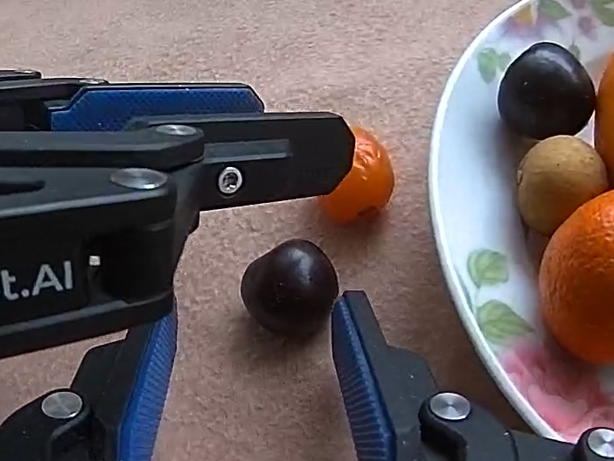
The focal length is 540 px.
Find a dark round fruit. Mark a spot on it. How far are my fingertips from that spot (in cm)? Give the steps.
Where the fingertips would meet: at (252, 316), depth ≈ 12.9 cm
Dark round fruit: at (289, 285), depth ≈ 13.1 cm
Ahead = object depth - fingertip depth = 13.1 - 12.9 = 0.2 cm
Right of the fingertips ≈ 0.9 cm
Down from the fingertips ≈ -0.7 cm
Straight-line distance = sqrt(ahead^2 + right^2 + down^2) = sqrt(0.2^2 + 0.9^2 + (-0.7)^2) = 1.2 cm
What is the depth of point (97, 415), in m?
0.075
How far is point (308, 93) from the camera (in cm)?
19.3
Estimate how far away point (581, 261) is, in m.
0.085
